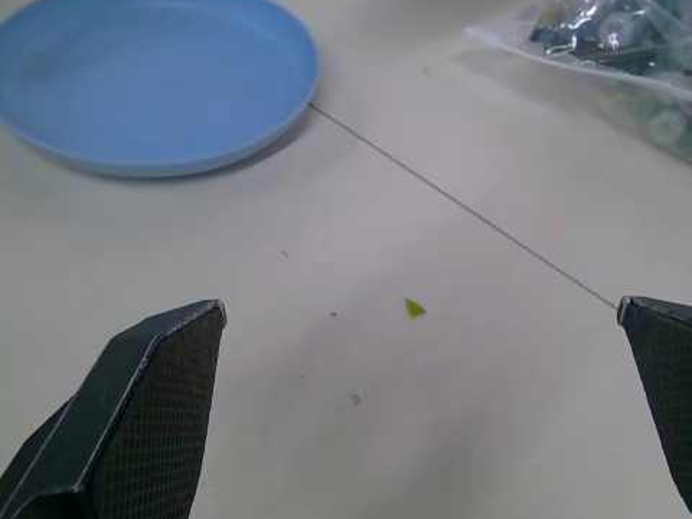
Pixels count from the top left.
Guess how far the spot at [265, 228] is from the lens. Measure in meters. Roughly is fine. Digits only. 0.31
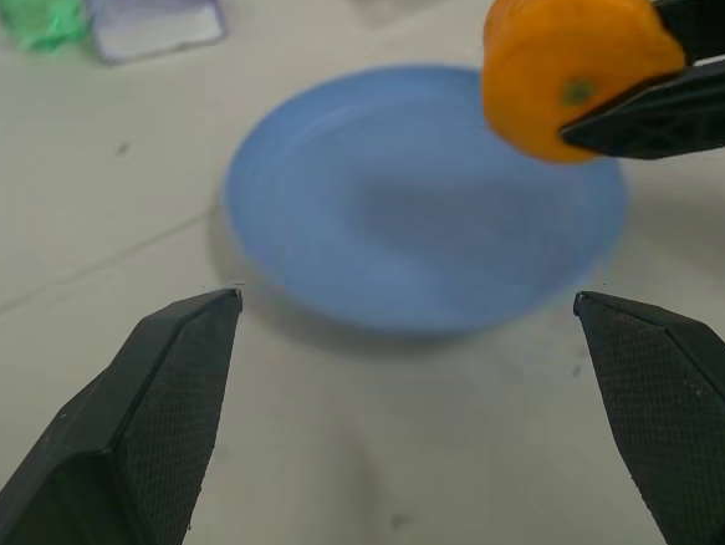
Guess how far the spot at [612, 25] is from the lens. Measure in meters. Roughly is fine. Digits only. 0.15
